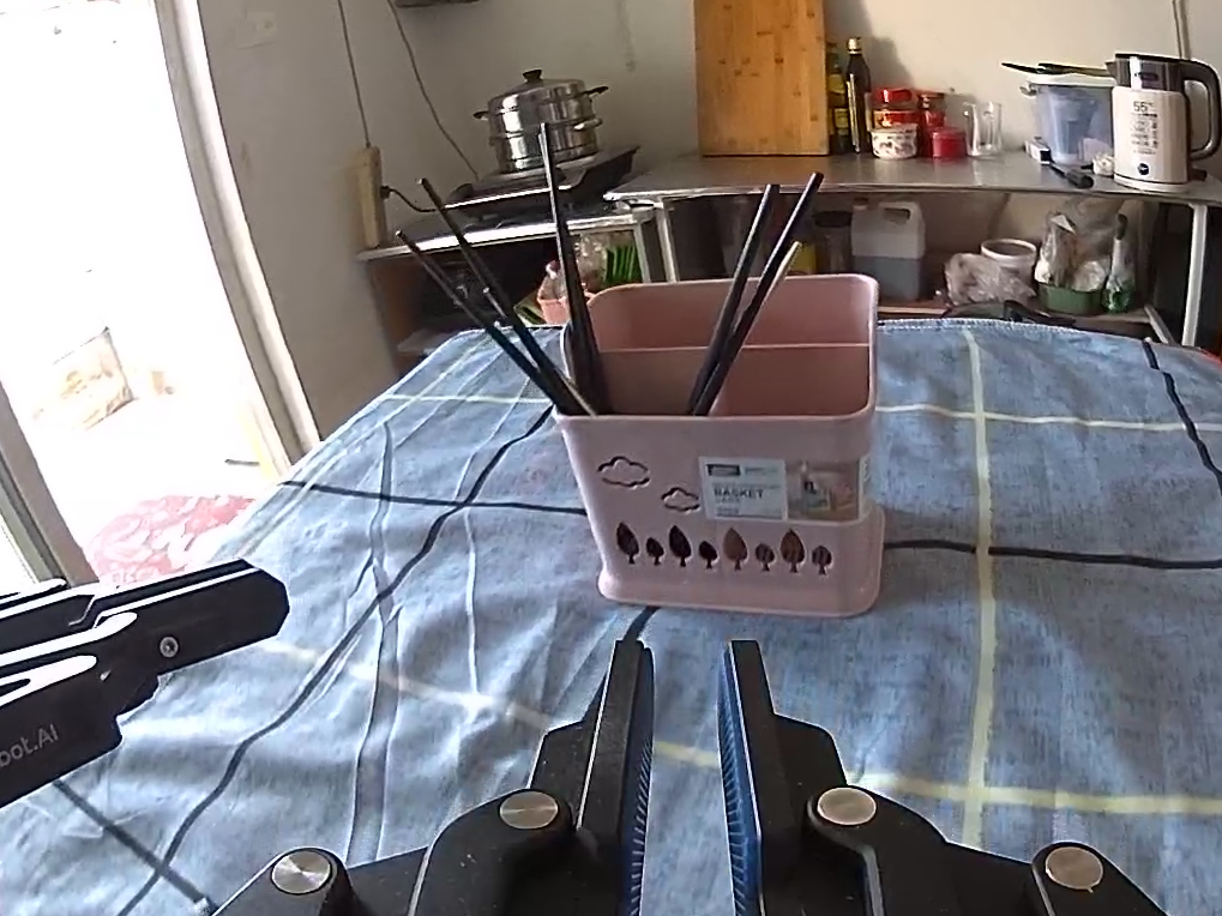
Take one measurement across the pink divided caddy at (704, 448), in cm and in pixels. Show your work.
Physical span ≈ 14.0 cm
Edges: (567, 452), (870, 444)
Span in pixels = √((870 - 567)² + (452 - 444)²) = 303 px
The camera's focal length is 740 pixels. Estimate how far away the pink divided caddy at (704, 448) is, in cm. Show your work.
Distance = focal length × physical span / span in pixels = 740 × 14.0 / 303 = 34.2 cm
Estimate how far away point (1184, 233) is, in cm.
121.1
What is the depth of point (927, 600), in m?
0.35
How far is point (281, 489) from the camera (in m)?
0.55
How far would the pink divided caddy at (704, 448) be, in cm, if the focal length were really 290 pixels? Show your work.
Distance = focal length × physical span / span in pixels = 290 × 14.0 / 303 = 13.4 cm
